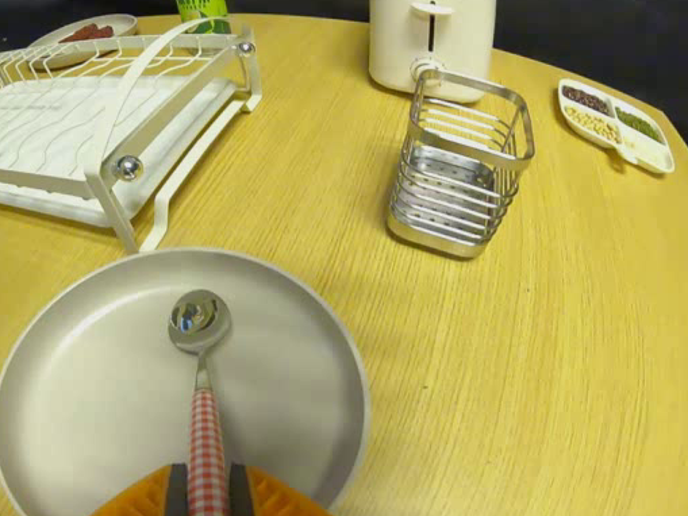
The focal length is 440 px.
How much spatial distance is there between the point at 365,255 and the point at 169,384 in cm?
15.0

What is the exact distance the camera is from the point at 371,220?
30.6 centimetres

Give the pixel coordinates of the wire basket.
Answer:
(460,161)

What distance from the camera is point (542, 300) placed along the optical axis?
0.888 ft

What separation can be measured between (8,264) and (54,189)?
0.333ft

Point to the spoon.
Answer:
[204, 389]

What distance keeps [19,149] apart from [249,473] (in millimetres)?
416

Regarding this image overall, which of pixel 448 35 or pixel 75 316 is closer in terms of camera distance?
pixel 75 316

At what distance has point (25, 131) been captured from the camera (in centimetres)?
36.4

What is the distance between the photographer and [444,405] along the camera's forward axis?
0.22m

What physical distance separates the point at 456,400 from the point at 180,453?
147 millimetres

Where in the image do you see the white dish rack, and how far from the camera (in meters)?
[66, 126], 0.365 meters

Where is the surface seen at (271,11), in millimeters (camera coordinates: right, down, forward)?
(-88, -497, 658)

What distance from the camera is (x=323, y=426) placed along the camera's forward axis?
7.92 inches

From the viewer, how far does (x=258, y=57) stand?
492 mm

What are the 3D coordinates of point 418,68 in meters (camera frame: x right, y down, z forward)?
(0.083, -0.206, 0.388)

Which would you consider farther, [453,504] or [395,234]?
[395,234]

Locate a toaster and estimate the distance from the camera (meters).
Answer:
(430, 27), 0.353 meters

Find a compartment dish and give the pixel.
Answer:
(615, 126)

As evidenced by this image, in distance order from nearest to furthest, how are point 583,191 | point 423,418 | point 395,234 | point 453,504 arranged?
1. point 453,504
2. point 423,418
3. point 395,234
4. point 583,191

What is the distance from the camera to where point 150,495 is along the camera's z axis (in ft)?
0.34

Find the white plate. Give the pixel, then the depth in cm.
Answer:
(66, 403), 19.2 cm

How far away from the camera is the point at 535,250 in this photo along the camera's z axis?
299 mm
